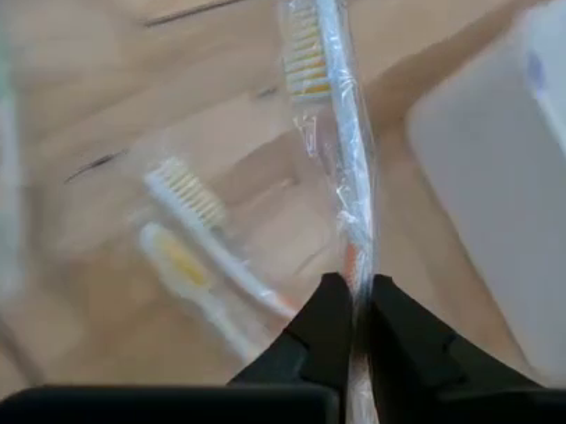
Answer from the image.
Checking: how far is the spot at pixel x=11, y=57 from my camera right now? (in mm)
170

Checking: how far is the spot at pixel x=402, y=134 from my camera right now? (in mm)
234

Checking: how far is the spot at pixel x=520, y=116 from my camera right now? (in mm)
168

Checking: how far is the spot at pixel x=345, y=345 from my camera right now? (in mm)
70

